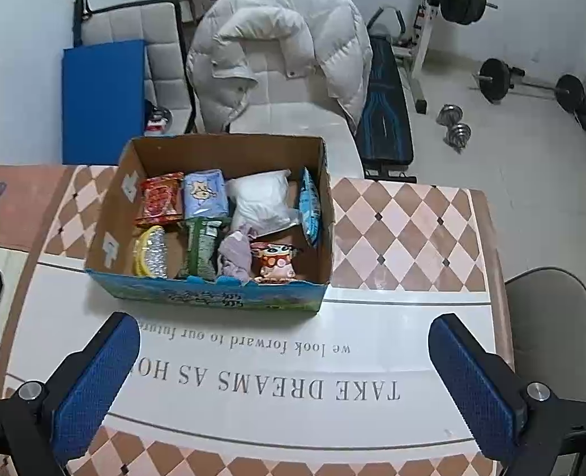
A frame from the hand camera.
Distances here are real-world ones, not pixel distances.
I'm wondering how far the point at (551, 76) is from the point at (359, 427). approximately 277.4 centimetres
Give me the depth of the point at (359, 427). approximately 42.6 centimetres
Can you see whether the point at (543, 316) or the point at (469, 35) is farther from the camera? the point at (469, 35)
Is the point at (551, 76) less than 400 centimetres out from the lens? True or false? true
